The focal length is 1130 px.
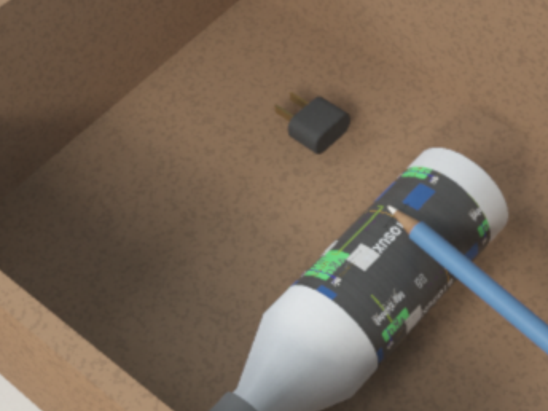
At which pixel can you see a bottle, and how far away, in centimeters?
[359, 300], 51.9 centimeters

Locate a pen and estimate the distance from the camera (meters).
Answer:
(524, 320), 0.495 meters

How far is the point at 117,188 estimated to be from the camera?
64.3 cm

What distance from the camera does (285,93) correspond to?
0.68 meters

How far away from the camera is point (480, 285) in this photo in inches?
19.99

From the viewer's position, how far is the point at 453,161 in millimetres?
560

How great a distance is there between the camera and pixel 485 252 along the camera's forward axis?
59.4 centimetres

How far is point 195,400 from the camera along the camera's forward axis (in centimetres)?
55.7

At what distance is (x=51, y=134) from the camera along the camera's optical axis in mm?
652

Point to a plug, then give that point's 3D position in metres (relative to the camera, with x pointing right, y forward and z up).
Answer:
[316,123], at (0.024, 0.637, 0.046)

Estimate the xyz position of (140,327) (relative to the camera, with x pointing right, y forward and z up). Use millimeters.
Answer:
(-69, 586, -63)

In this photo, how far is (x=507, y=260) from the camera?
1.934 feet
